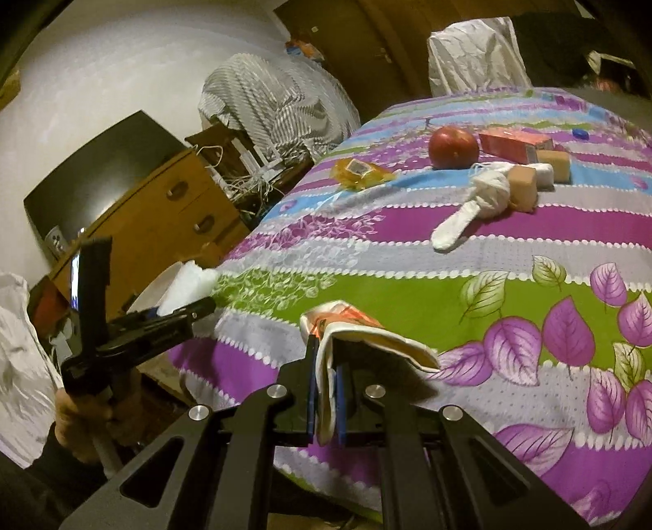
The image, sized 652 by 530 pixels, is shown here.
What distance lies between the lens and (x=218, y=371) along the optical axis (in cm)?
21.0

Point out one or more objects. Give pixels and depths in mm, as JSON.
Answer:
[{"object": "red apple", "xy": [453, 147], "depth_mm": 286}, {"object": "knotted white sock", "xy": [486, 195], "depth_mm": 183}, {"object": "bubble wrap", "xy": [188, 285], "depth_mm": 242}, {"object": "red carton", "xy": [515, 145], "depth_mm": 261}, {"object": "crumpled orange-and-white wrapper", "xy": [367, 334], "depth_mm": 106}]

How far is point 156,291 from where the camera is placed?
53.0 cm

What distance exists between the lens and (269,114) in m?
1.33

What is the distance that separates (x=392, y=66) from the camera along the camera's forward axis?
186.5 centimetres

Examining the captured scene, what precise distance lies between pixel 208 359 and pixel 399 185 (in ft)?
1.03

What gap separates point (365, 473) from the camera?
97mm

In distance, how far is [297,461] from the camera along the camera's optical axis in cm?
12.0

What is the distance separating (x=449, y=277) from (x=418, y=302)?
1.22 inches

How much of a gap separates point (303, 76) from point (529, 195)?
204.4 cm

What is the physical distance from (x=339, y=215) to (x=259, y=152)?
1331 millimetres

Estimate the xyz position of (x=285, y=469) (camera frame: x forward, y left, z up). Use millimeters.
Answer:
(120, 26, -129)

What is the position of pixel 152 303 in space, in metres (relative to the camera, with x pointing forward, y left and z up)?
(0.521, 0.437, -0.090)

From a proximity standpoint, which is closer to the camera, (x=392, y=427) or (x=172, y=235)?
(x=392, y=427)

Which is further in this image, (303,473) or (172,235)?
(172,235)

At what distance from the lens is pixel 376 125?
0.81 m

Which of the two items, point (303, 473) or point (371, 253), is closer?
point (303, 473)

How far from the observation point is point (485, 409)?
0.291 feet
